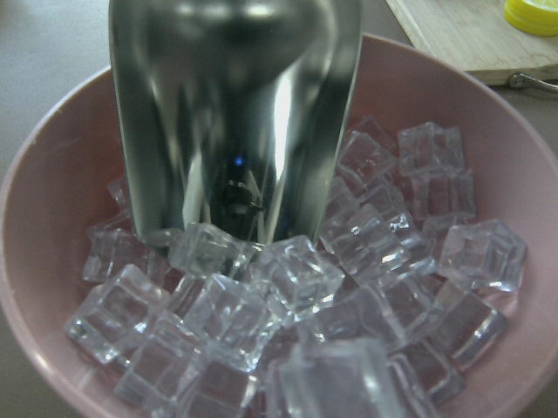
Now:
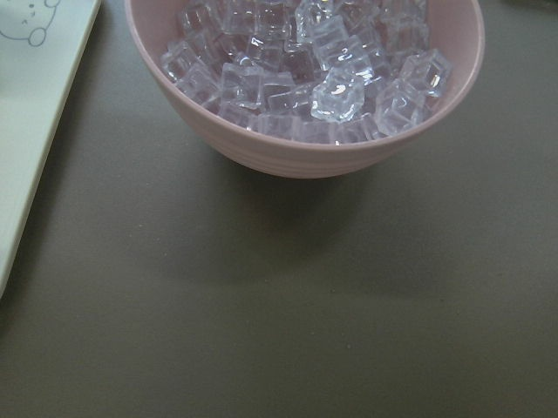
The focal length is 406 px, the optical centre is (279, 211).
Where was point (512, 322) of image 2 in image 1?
out of view
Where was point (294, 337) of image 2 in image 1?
out of view
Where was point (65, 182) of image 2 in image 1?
out of view
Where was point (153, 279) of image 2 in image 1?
out of view
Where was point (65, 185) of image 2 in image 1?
out of view
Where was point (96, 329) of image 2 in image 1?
out of view
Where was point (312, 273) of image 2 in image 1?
out of view
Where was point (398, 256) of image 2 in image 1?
out of view
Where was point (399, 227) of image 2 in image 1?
out of view
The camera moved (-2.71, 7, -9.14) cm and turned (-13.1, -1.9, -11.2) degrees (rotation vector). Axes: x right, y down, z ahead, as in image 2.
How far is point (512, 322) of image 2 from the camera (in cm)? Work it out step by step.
In image 1: out of view, so can't triangulate
Depth ~ 26.8 cm
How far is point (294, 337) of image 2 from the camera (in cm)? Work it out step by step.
In image 1: out of view, so can't triangulate
Depth ~ 25.0 cm
